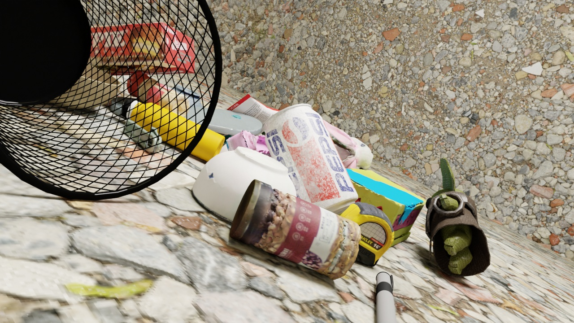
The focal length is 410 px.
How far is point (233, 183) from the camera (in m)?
0.41
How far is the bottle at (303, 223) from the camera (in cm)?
37.0
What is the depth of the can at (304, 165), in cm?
50.9
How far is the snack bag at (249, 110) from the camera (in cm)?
83.8
